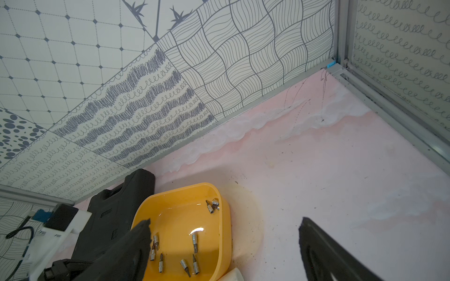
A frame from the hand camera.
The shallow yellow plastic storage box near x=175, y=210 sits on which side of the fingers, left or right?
Left

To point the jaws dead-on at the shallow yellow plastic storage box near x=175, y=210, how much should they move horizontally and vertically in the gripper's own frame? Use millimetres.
125mm to the left, 254mm down

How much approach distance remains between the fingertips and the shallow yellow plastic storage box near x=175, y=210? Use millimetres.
~225mm

